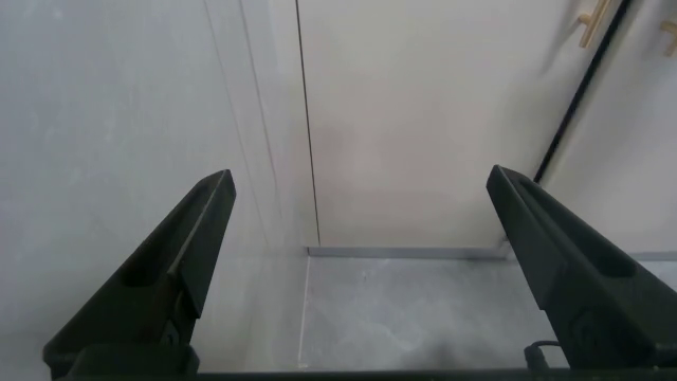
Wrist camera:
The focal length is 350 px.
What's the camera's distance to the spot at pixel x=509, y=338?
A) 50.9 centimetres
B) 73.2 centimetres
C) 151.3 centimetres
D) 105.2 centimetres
B) 73.2 centimetres
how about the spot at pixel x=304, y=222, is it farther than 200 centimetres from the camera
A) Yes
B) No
B) No
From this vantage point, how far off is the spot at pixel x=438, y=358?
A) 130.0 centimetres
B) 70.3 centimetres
B) 70.3 centimetres
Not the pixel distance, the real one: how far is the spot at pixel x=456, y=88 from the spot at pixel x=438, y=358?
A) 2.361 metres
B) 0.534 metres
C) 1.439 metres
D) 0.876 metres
B) 0.534 metres
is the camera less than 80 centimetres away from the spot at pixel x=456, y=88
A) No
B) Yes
B) Yes
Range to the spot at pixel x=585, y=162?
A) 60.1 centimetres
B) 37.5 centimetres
A) 60.1 centimetres
